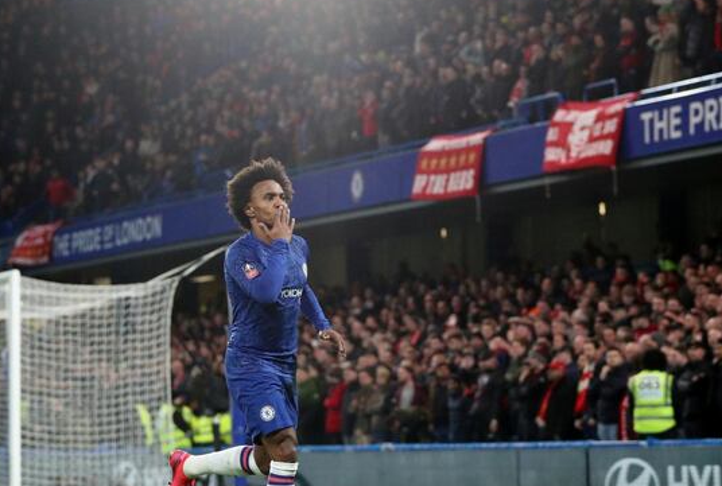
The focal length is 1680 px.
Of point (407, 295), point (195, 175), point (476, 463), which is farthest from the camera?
point (195, 175)

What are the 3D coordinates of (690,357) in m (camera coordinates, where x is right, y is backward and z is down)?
(3.26, -16.70, 1.13)

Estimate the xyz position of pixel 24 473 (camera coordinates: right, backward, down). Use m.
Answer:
(-4.23, -21.19, 2.90)

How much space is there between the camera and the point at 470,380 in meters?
20.7

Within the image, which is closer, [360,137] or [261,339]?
[261,339]

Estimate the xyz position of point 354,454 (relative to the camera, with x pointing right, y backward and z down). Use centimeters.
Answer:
(-7, -2000, 251)

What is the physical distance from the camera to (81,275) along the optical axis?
36239 millimetres

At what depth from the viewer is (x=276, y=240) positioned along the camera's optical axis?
8.31 meters

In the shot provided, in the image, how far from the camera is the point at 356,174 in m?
26.9

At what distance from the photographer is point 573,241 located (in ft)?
90.6

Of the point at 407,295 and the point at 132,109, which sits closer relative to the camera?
the point at 407,295

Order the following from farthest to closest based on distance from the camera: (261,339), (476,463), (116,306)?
(116,306), (476,463), (261,339)

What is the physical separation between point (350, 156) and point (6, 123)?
14.3 meters

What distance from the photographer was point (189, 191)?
31223 millimetres

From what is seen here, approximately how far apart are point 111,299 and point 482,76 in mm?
7010

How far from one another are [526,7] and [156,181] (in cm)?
1028

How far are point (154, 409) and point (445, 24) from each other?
9.47 m

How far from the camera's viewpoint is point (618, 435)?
17641 mm

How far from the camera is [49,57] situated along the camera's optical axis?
1586 inches

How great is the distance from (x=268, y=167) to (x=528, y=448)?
9643mm

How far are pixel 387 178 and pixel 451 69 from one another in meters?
2.07

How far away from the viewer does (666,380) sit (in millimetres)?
16889

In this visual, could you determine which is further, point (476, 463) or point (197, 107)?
point (197, 107)
